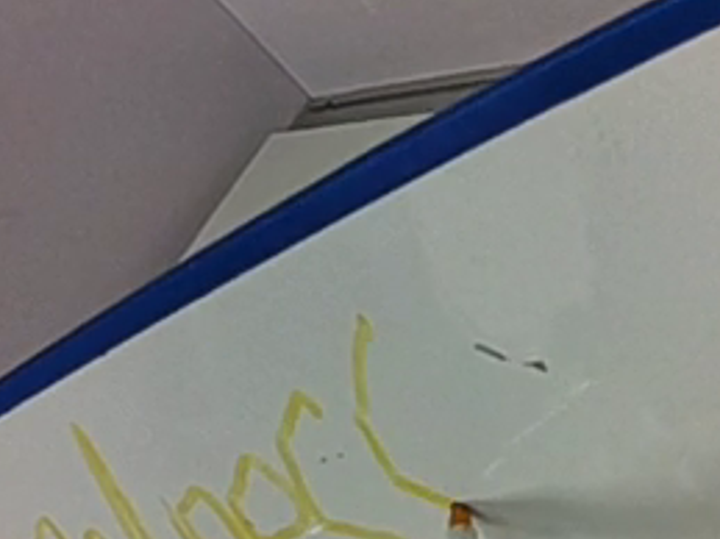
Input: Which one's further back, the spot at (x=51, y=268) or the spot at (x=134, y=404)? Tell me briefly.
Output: Farther: the spot at (x=51, y=268)
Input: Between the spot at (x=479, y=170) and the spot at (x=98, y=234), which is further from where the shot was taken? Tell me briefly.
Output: The farther one is the spot at (x=98, y=234).
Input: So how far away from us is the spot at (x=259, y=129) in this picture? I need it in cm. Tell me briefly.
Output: The camera is 80.5 cm from the spot at (x=259, y=129).
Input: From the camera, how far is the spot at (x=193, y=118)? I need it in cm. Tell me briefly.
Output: Close to 76.9 cm.
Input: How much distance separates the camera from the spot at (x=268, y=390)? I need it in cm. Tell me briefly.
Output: Close to 14.7 cm.
